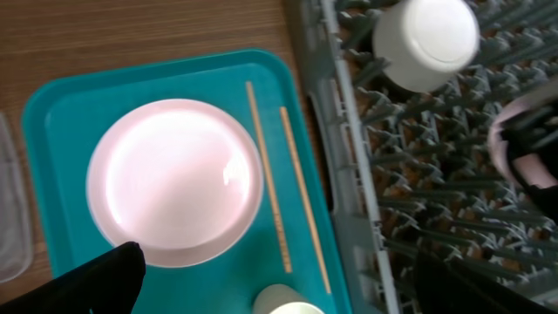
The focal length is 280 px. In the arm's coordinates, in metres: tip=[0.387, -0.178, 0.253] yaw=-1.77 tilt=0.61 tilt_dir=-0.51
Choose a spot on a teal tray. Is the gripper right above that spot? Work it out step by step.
Teal tray: at (78, 104)
Going straight down, the gripper lands at: (235, 210)
Gap right in the image ≈ -0.179 m
Gap up in the image ≈ 0.119 m
Image right, in the arm's axes = (cos(yaw), sin(yaw)) = (cos(-1.77), sin(-1.77)) = (-0.198, -0.980)
Image up, in the arm's axes = (-sin(yaw), cos(yaw)) = (0.980, -0.198)
Move = gap right × image right + gap up × image up = -0.179 × (-0.198, -0.980) + 0.119 × (0.980, -0.198) = (0.152, 0.152) m
New position = tip + move = (0.387, -0.178) + (0.152, 0.152) = (0.539, -0.026) m
Distance to move = √(0.152² + 0.152²) = 0.215 m
Lined up (within 0.02 m)? 0.215 ≥ 0.02, so no
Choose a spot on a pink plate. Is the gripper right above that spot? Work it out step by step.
Pink plate: at (175, 174)
Going straight down, the gripper lands at: (235, 210)
Gap right in the image ≈ -0.070 m
Gap up in the image ≈ 0.042 m
Image right, in the arm's axes = (cos(yaw), sin(yaw)) = (cos(-1.77), sin(-1.77)) = (-0.198, -0.980)
Image up, in the arm's axes = (-sin(yaw), cos(yaw)) = (0.980, -0.198)
Move = gap right × image right + gap up × image up = -0.070 × (-0.198, -0.980) + 0.042 × (0.980, -0.198) = (0.055, 0.060) m
New position = tip + move = (0.387, -0.178) + (0.055, 0.060) = (0.442, -0.118) m
Distance to move = √(0.055² + 0.060²) = 0.081 m
Lined up (within 0.02 m)? 0.081 ≥ 0.02, so no
